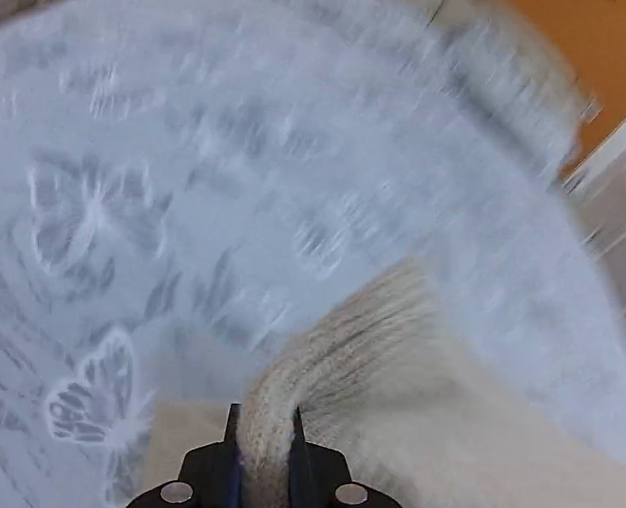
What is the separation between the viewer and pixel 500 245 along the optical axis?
2.279 feet

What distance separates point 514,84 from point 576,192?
43.42 inches

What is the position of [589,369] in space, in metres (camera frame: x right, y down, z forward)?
(0.555, 0.201, 0.645)

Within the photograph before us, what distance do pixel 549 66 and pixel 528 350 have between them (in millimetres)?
1655

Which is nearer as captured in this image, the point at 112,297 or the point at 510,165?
the point at 112,297

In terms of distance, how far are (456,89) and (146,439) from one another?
1.48m

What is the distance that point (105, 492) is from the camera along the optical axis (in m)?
0.18

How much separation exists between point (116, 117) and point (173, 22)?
1.164 feet

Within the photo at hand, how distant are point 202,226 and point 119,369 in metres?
0.15

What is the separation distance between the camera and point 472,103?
1.37 m

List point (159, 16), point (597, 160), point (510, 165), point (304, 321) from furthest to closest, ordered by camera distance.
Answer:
1. point (597, 160)
2. point (510, 165)
3. point (159, 16)
4. point (304, 321)

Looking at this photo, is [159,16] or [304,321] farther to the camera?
[159,16]

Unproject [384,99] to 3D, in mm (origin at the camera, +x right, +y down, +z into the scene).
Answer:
(163, -341, 843)

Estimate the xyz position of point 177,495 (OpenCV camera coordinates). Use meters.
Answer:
(-0.026, 0.048, 0.067)

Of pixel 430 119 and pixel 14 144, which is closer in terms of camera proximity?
pixel 14 144

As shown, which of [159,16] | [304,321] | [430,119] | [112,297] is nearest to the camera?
[112,297]

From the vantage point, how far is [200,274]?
0.31 meters

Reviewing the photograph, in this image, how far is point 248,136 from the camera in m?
0.47

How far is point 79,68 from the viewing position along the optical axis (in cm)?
40.2

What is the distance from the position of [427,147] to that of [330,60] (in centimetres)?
29.0

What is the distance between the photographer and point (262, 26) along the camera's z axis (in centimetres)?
79.2

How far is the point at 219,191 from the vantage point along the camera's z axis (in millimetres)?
383

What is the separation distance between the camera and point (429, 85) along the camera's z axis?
1.19m
